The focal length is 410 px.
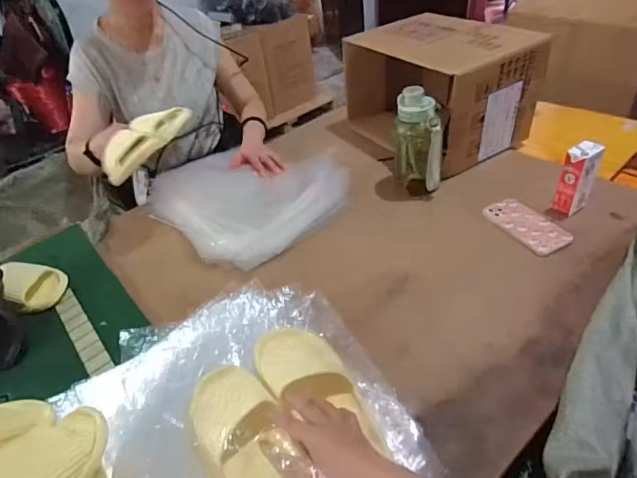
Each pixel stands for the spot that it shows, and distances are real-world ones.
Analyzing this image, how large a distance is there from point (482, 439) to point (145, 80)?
107.2 centimetres

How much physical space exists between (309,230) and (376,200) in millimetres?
169

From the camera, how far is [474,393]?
21.71 inches

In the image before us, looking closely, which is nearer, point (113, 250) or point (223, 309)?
point (223, 309)

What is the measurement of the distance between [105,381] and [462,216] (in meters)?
0.681

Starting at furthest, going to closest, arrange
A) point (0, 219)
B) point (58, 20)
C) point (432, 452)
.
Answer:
point (58, 20), point (0, 219), point (432, 452)

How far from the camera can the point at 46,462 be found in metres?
0.416

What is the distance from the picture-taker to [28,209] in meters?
1.257

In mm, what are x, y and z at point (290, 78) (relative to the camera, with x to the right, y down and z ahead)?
(-158, -907, 2400)

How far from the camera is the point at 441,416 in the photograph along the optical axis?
52.9 centimetres

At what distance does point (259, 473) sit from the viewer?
461mm

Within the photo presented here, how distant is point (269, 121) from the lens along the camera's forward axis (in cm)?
233.0

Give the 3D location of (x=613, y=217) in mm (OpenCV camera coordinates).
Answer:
(548, -39, 766)

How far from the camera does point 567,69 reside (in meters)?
1.704

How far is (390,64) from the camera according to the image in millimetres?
1076

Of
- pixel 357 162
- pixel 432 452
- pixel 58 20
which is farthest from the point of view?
pixel 58 20

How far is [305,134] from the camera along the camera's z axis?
110.8cm

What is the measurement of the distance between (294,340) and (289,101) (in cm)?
206.8

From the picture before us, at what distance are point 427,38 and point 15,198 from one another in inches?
47.86

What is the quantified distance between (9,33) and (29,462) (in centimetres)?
208.4

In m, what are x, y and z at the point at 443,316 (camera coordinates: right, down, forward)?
(0.201, 0.124, 0.652)

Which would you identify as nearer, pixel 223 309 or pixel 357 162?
pixel 223 309
